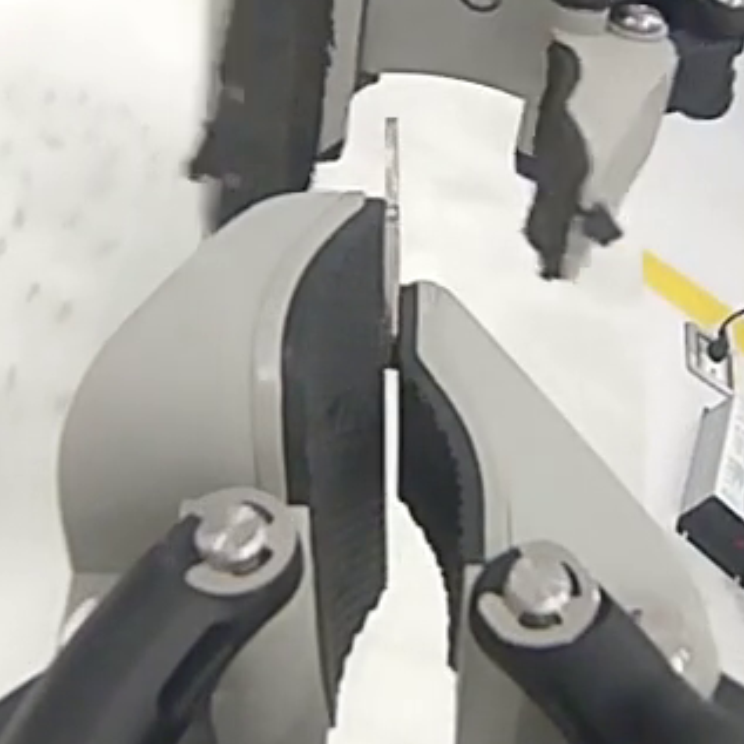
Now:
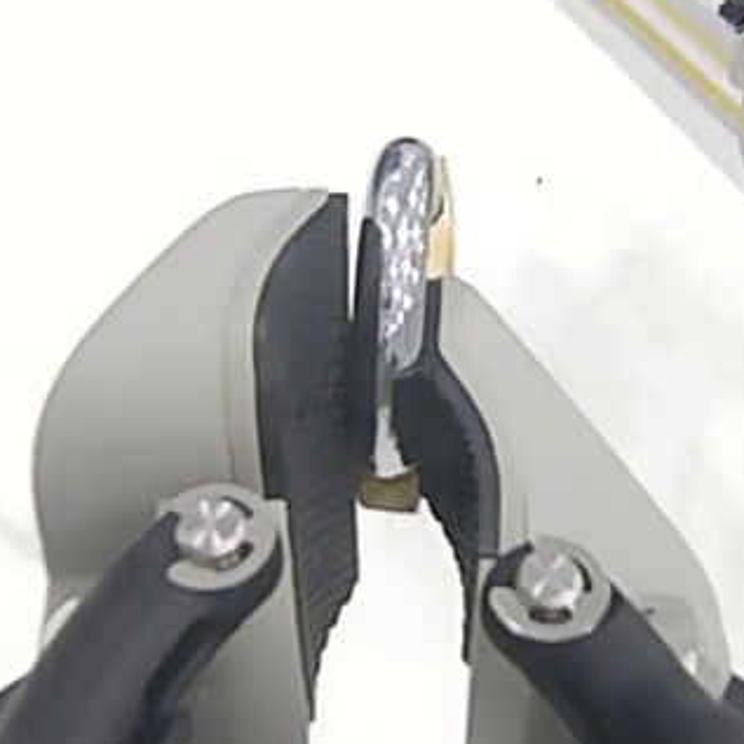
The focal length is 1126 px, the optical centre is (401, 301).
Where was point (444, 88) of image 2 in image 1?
out of view
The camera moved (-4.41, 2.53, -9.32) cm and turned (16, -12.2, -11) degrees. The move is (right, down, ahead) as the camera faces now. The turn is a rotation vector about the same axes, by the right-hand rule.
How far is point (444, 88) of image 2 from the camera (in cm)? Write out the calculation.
In image 1: out of view, so can't triangulate
Estimated depth ~ 59.2 cm
